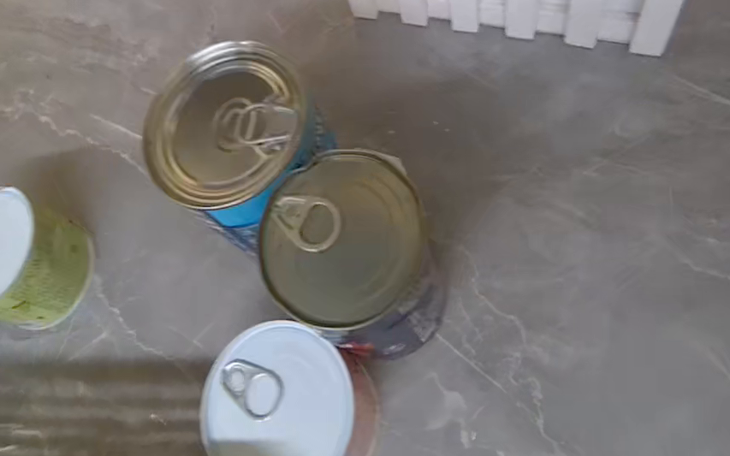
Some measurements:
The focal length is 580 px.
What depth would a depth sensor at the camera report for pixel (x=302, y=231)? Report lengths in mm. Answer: 255
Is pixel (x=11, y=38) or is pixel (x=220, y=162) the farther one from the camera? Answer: pixel (x=11, y=38)
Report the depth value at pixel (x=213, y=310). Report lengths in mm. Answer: 367
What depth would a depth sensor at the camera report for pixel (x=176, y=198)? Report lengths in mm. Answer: 267
